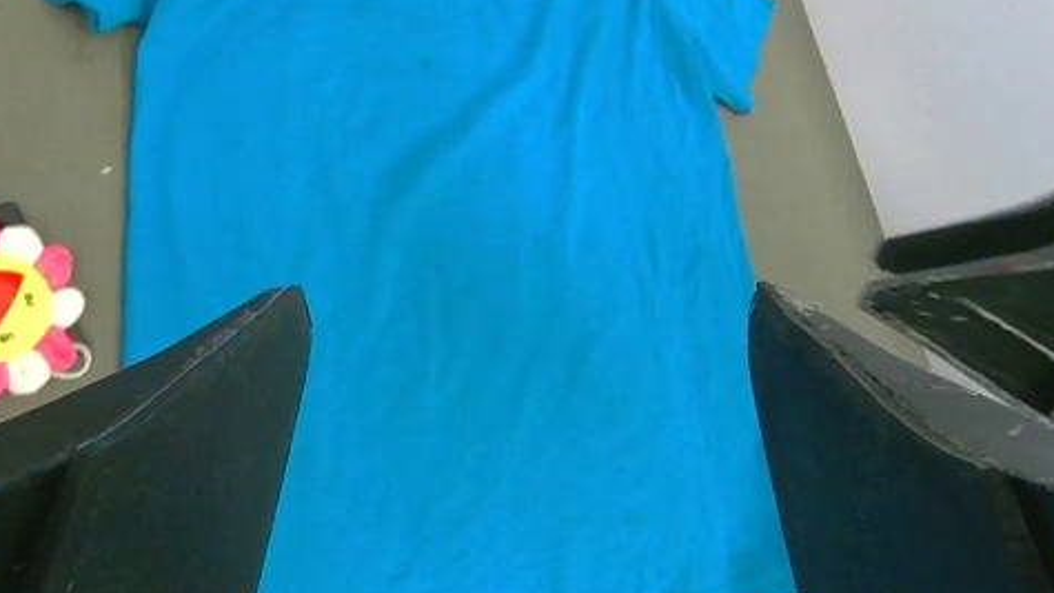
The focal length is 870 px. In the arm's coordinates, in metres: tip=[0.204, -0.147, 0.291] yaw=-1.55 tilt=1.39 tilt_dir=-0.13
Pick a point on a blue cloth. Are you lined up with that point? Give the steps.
Blue cloth: pixel (444, 47)
Where the gripper would land if lowered straight down: (100, 483)
Gap right in the image ≈ 0.148 m
Gap up in the image ≈ 0.275 m
Image right, in the arm's axes = (cos(yaw), sin(yaw)) = (cos(-1.55), sin(-1.55)) = (0.021, -1.000)
Image up, in the arm's axes = (-sin(yaw), cos(yaw)) = (1.000, 0.021)
Move = gap right × image right + gap up × image up = 0.148 × (0.021, -1.000) + 0.275 × (1.000, 0.021) = (0.278, -0.142) m
New position = tip + move = (0.204, -0.147) + (0.278, -0.142) = (0.482, -0.289) m
Distance to move = √(0.278² + (-0.142)²) = 0.312 m
Lined up (within 0.02 m)? 0.312 ≥ 0.02, so no
